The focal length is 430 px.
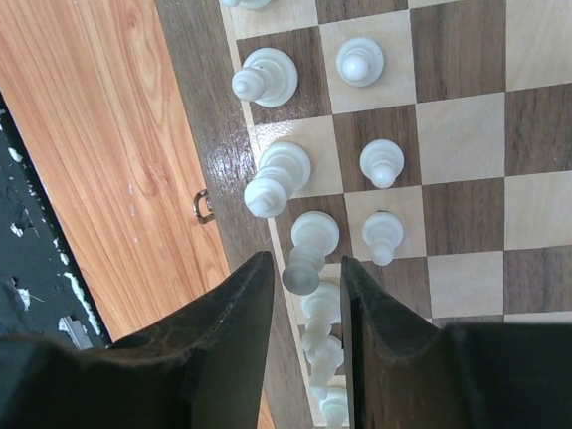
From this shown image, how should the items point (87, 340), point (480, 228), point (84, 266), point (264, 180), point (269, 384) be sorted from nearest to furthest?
1. point (264, 180)
2. point (480, 228)
3. point (269, 384)
4. point (84, 266)
5. point (87, 340)

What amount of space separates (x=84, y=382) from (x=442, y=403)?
3.4 centimetres

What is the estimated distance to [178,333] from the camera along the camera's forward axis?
0.264 ft

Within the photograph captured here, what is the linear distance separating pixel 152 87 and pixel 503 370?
0.188 metres

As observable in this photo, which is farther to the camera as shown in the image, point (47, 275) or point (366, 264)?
point (47, 275)

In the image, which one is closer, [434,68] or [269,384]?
[434,68]

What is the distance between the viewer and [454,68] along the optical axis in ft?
0.455

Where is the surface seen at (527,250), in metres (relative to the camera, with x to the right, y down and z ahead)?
(0.094, 0.014, 0.159)

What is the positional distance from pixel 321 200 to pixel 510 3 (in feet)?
0.304

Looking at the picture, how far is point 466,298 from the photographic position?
17.3cm

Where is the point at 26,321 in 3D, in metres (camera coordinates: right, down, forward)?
(-0.152, 0.063, 0.264)

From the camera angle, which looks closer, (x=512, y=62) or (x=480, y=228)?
(x=512, y=62)

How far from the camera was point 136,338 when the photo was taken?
7.8 cm

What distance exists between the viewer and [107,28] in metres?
0.184

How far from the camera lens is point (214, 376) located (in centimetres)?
7.6

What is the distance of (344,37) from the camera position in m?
0.142

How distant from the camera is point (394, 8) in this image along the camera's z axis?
13.6 cm

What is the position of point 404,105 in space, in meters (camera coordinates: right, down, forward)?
(0.042, -0.039, 0.147)

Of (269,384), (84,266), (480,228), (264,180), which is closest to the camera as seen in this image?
(264,180)

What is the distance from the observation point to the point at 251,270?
0.405 ft

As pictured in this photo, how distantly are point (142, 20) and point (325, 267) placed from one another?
127 mm

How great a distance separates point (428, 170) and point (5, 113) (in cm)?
19.6

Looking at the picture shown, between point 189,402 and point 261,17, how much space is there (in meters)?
0.126
